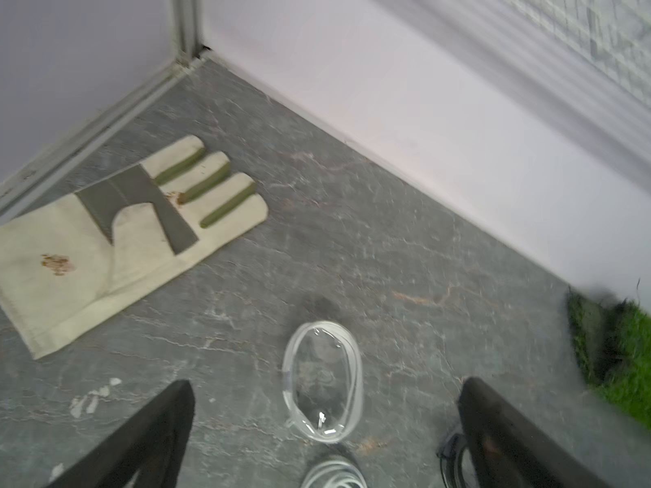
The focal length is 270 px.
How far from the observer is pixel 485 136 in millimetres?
409

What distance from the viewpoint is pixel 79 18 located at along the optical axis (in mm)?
302

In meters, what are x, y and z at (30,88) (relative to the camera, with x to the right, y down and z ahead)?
(-0.316, -0.156, 0.284)

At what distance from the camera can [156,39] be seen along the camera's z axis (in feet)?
1.324

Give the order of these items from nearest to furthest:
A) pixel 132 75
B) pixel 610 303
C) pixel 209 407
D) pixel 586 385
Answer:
1. pixel 209 407
2. pixel 132 75
3. pixel 586 385
4. pixel 610 303

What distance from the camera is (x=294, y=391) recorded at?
0.293 metres

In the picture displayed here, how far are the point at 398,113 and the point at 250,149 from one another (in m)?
0.237

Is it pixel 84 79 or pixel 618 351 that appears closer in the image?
pixel 84 79

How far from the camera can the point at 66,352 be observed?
0.241 m

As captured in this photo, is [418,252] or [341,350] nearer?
[341,350]

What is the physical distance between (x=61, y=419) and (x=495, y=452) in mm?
316

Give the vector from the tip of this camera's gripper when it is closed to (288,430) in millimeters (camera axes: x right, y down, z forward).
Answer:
(-35, 126, 182)

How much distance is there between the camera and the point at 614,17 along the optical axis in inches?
11.22

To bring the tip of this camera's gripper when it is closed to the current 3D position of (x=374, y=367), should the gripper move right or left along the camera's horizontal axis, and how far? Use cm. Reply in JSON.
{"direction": "right", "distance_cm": 6.1}

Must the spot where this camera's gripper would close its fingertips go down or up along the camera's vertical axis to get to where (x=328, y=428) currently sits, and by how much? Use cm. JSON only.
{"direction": "down", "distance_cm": 13.2}

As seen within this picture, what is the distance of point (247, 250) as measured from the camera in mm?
333

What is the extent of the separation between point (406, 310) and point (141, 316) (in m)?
0.313

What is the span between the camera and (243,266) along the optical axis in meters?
0.324

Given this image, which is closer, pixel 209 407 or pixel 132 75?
pixel 209 407

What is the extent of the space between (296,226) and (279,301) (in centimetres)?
9.9

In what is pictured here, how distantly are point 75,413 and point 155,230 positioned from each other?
165mm

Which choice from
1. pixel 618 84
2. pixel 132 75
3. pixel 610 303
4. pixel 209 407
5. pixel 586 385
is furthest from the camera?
pixel 610 303

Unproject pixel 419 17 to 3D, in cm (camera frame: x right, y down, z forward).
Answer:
(11.7, -26.4, 34.0)

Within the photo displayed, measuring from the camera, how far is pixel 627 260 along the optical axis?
1.510ft

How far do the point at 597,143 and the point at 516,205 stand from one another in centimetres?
12.4

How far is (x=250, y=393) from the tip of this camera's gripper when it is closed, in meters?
0.217

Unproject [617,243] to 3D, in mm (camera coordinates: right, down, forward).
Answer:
(464, -1, 447)
